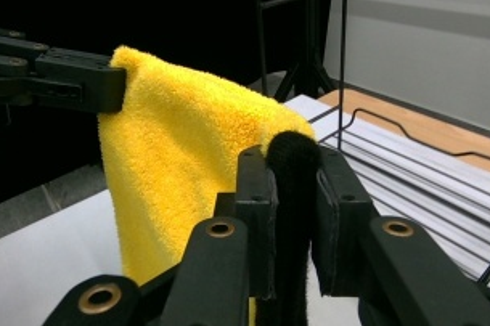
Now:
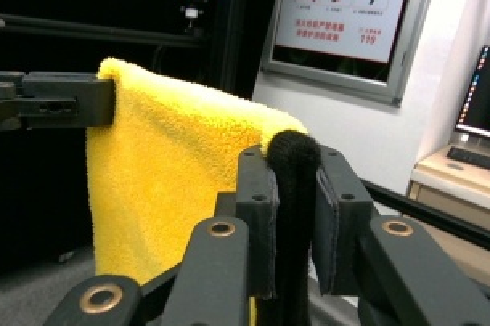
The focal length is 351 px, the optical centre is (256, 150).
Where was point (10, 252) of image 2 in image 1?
hidden
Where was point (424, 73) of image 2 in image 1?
out of view
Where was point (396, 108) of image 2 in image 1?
out of view
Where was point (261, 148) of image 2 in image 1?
moved
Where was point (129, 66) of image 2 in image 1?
moved
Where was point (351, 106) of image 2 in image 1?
out of view
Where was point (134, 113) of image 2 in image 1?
moved
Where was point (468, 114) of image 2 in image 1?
out of view
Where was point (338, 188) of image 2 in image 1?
on the gripper
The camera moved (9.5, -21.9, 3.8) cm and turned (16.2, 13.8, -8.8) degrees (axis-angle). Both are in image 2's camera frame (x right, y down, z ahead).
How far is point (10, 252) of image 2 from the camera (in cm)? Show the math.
Same point in image 1: hidden, so can't triangulate
Depth ≈ 135.0 cm
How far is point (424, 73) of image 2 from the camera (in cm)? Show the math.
Same point in image 1: out of view, so can't triangulate
Depth ≈ 111.9 cm
